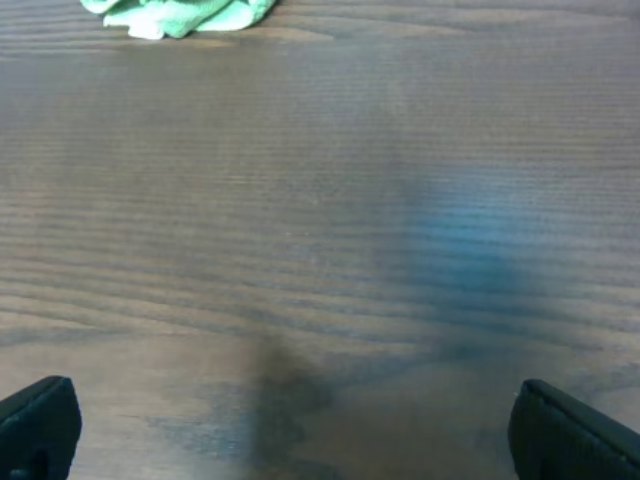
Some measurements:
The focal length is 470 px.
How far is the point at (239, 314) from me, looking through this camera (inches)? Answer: 7.7 in
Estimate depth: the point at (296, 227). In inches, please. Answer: 8.5 in
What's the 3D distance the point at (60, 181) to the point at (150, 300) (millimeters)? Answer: 95 mm
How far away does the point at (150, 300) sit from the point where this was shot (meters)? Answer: 0.203 m
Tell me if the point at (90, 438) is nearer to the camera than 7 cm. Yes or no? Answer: No
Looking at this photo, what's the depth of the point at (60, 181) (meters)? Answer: 0.242 m
